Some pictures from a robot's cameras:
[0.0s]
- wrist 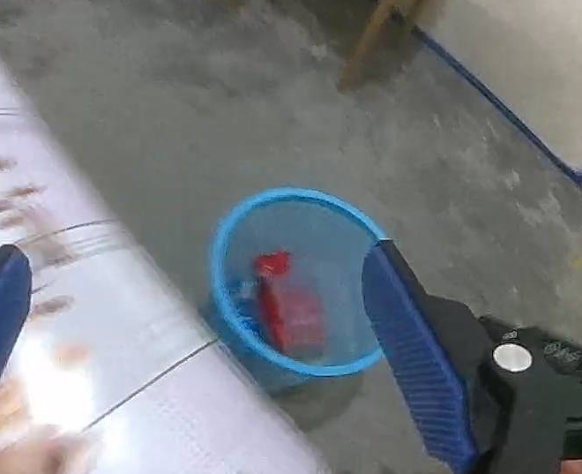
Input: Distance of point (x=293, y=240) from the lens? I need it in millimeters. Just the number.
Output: 763
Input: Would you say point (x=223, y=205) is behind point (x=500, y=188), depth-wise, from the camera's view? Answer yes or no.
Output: no
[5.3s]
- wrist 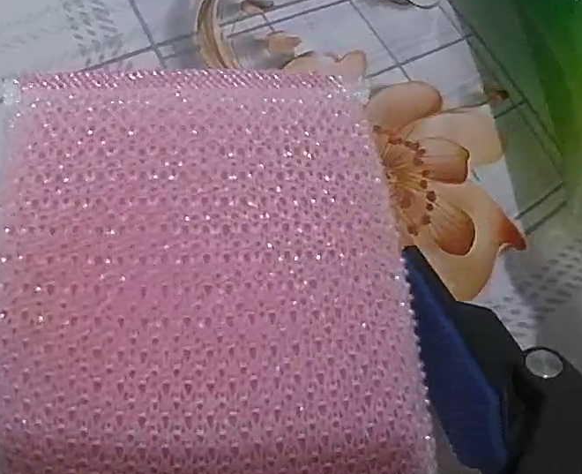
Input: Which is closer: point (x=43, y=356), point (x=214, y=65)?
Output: point (x=43, y=356)
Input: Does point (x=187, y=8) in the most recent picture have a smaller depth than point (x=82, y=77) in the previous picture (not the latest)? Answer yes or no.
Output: yes
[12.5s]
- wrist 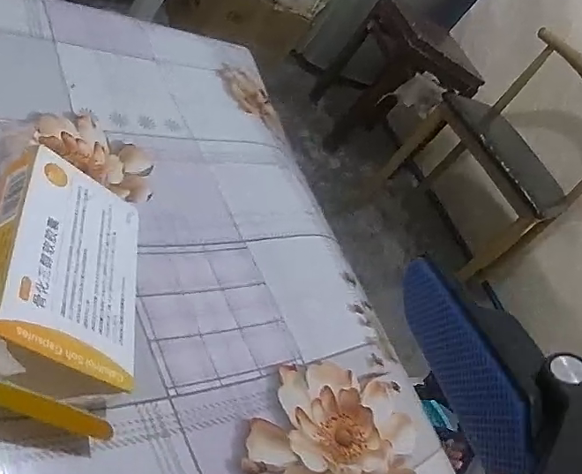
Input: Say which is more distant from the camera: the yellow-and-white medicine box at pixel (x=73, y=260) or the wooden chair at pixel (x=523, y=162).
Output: wooden chair
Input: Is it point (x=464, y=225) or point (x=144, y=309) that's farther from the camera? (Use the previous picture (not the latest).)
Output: point (x=464, y=225)
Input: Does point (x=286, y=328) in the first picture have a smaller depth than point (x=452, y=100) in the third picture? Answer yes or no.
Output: yes
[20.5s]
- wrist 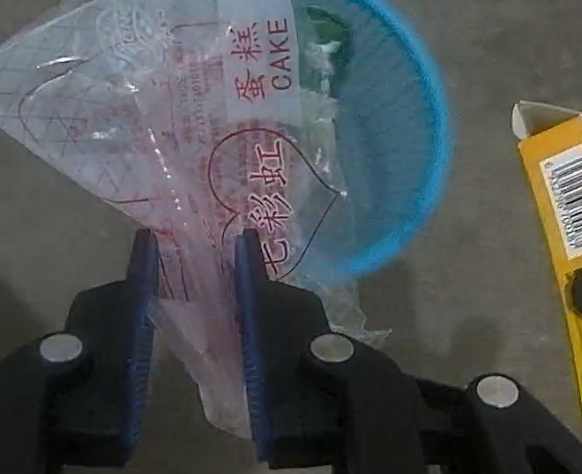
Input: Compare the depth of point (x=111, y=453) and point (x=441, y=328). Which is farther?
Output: point (x=441, y=328)
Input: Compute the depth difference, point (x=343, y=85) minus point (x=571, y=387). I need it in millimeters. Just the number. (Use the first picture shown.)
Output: 1125
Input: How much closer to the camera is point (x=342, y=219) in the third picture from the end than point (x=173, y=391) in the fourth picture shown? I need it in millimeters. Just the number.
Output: 447
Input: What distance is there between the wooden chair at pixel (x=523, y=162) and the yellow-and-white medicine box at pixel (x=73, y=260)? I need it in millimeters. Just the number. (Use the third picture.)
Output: 1298
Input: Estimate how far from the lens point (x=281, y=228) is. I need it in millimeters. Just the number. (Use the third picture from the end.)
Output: 101
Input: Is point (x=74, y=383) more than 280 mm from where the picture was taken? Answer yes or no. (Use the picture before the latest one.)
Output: no
